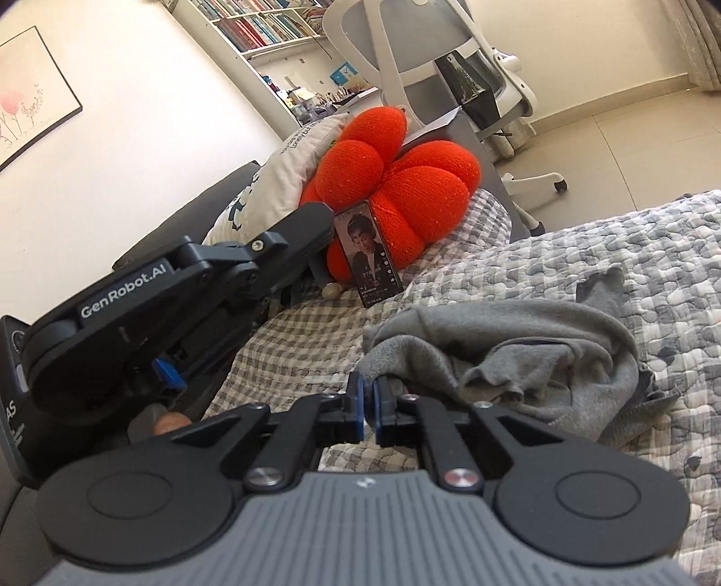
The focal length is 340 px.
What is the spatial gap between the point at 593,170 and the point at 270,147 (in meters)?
1.38

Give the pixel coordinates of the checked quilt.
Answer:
[631, 253]

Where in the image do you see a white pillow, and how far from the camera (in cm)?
[280,180], 60.2 cm

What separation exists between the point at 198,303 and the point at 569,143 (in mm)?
1870

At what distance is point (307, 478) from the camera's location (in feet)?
0.18

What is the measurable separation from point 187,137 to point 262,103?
0.40 m

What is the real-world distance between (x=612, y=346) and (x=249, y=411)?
0.21 m

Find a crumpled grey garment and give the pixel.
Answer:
[518, 343]

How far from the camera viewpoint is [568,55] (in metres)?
1.27

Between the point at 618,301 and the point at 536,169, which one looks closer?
the point at 618,301

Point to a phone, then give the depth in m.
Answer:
[370, 253], 0.514 m

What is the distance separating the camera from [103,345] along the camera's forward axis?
8.1 cm

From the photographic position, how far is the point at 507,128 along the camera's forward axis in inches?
63.72

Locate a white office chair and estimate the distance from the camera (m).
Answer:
(428, 59), 0.779 m

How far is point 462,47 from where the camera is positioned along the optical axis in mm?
762

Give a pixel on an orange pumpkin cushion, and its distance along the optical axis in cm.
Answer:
(406, 180), 52.0 cm

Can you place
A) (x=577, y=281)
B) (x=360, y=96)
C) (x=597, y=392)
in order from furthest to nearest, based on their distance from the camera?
(x=360, y=96) → (x=577, y=281) → (x=597, y=392)

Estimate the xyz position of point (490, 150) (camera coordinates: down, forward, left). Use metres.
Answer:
(-0.861, 1.711, -0.737)

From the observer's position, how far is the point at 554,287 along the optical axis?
29.7 centimetres

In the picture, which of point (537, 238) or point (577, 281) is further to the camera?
point (537, 238)

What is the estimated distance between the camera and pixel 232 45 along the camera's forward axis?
3.560 feet

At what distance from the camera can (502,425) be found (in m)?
0.07

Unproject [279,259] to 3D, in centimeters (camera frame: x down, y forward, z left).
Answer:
(-1.6, 13.5, 3.5)
